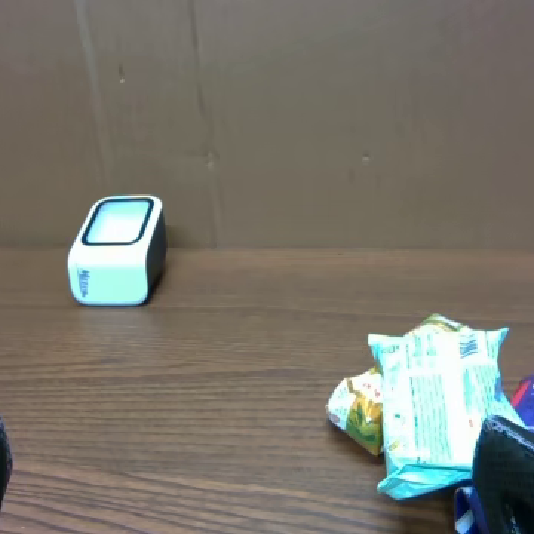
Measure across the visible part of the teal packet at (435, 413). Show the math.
True size: about 7.1 cm
Edge pixels: (382, 417), (512, 408)
Apparent size = sqrt((512 - 382)^2 + (417 - 408)^2) = 130 px
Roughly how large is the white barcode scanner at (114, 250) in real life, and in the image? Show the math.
True size: about 10.8 cm
Edge pixels: (70, 250), (165, 250)
Apparent size = 165 - 70 = 95 px
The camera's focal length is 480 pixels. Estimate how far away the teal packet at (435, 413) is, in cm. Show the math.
Distance = focal length * true size / apparent size = 480 * 7.1 / 130 = 26.2 cm
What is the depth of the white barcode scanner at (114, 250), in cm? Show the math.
Distance = focal length * true size / apparent size = 480 * 10.8 / 95 = 54.6 cm
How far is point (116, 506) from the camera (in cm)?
30.1
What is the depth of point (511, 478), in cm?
8.2
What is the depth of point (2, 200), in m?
0.717
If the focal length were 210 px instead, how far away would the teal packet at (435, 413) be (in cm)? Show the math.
Distance = focal length * true size / apparent size = 210 * 7.1 / 130 = 11.5 cm
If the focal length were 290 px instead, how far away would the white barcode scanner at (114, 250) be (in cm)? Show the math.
Distance = focal length * true size / apparent size = 290 * 10.8 / 95 = 33.0 cm
